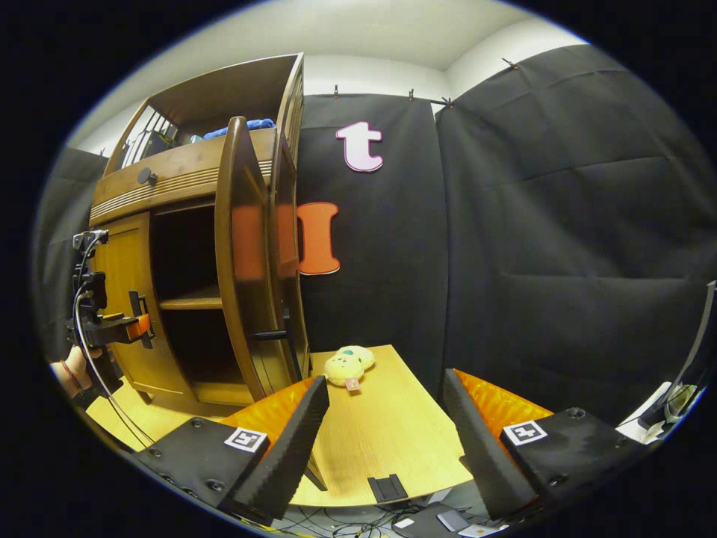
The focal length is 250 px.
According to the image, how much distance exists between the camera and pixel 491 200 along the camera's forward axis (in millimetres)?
788

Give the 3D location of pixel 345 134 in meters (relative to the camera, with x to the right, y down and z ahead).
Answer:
(-0.071, -0.675, 0.909)

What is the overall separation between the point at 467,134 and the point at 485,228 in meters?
0.529

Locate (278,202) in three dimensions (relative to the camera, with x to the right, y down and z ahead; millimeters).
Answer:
(-171, -159, 468)

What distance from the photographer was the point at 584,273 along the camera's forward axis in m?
0.465

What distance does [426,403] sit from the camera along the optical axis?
21.77 inches

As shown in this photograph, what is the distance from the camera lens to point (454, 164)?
95.1 cm

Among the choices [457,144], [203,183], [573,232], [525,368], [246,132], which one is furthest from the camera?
[457,144]

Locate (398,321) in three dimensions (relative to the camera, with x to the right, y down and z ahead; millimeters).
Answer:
(179, 270, 1044)

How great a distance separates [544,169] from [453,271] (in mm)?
631

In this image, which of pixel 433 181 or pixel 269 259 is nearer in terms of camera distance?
pixel 269 259

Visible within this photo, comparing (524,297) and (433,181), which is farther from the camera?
(433,181)

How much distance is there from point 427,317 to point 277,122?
3.318 ft

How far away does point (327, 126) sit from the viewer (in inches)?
35.59

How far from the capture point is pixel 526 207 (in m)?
0.648

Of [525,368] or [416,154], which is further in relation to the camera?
[416,154]

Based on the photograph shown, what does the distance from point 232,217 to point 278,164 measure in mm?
342

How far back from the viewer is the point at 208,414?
486 millimetres

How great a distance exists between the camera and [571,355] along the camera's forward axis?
0.479 metres

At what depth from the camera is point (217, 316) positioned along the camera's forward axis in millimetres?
817

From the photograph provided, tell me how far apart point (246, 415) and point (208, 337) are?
936mm

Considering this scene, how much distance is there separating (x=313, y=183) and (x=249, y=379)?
36.50 inches

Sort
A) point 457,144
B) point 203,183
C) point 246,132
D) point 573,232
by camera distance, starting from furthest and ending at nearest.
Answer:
point 457,144 → point 573,232 → point 203,183 → point 246,132
